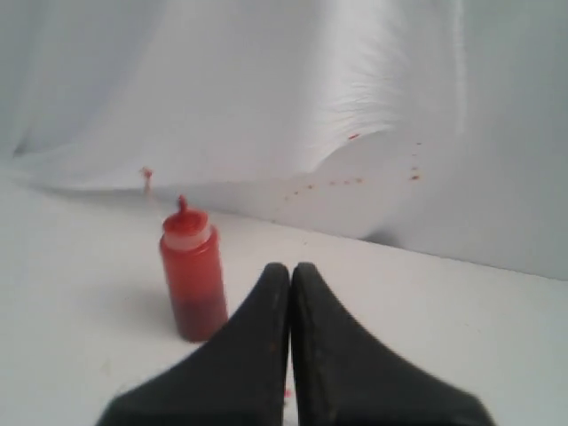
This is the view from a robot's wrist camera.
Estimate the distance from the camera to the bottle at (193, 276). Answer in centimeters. Roughly 52.9 centimeters.
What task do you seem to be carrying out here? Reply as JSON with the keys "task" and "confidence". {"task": "reaching toward a red squeeze bottle, perhaps to pick it up", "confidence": "medium"}
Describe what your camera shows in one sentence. A red squeeze bottle stands on a white surface with a pale, sheet-like backdrop behind it and small red marks around, while dark gripper fingers reach in from the bottom edge.
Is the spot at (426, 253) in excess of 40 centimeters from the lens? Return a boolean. True
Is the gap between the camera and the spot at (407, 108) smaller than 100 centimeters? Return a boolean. True
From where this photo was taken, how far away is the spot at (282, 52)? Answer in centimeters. Roughly 52.9 centimeters.
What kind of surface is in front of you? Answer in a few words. A plain white surface
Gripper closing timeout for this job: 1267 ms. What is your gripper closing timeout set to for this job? The gripper closing timeout is 1267 ms.
